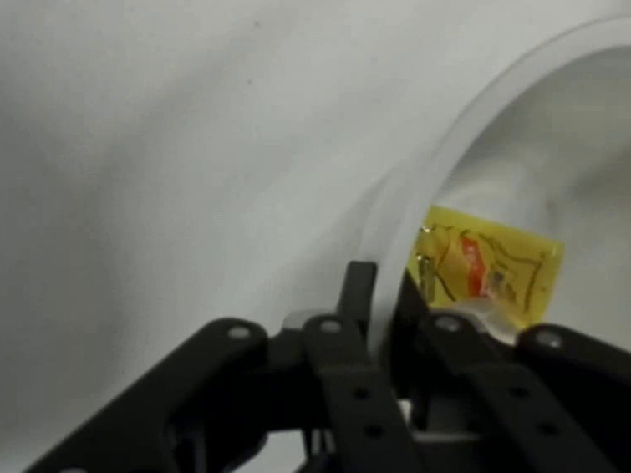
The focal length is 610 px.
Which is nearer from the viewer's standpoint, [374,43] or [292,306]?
[374,43]

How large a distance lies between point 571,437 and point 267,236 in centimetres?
13.2

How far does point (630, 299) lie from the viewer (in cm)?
21.5

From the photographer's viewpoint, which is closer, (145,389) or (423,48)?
(145,389)

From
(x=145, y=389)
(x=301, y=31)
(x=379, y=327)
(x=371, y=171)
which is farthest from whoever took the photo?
(x=371, y=171)

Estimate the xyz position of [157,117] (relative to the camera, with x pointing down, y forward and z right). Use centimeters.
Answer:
(-3.5, 17.6, -4.6)

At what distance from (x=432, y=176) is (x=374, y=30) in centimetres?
6.6

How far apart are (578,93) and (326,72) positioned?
0.071 m

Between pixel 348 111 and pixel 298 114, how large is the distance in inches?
0.65

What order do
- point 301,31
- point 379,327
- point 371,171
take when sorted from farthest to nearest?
point 371,171 > point 301,31 > point 379,327

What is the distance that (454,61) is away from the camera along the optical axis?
0.198 metres

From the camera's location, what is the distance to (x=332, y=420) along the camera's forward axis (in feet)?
0.295

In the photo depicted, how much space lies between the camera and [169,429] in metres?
0.095

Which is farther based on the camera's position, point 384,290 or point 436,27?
point 436,27

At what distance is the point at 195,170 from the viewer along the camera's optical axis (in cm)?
18.8

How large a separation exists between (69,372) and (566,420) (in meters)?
0.170

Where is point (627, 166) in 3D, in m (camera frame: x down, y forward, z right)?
(-0.022, 0.199, 0.096)

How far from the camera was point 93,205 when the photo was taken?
7.18 inches

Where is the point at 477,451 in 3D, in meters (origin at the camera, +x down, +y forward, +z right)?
(0.032, 0.094, 0.024)

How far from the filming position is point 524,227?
21.6cm

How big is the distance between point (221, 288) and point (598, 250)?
0.128m

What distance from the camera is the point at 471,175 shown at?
208 mm

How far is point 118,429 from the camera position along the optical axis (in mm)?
92
